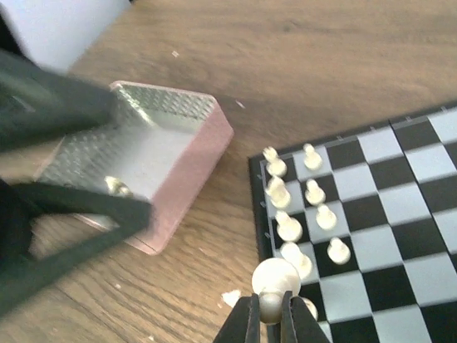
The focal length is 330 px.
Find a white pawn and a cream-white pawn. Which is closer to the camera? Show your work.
White pawn: at (338, 252), depth ~ 24.7 cm
Cream-white pawn: at (276, 277), depth ~ 9.8 cm
Comparison: 9.8 < 24.7
Closer: cream-white pawn
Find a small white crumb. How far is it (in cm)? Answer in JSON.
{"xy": [231, 295], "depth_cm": 28.2}
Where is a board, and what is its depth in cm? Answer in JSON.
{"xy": [425, 313], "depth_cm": 21.9}
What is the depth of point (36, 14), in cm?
57.1
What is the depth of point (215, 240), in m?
0.314
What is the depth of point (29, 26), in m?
0.568
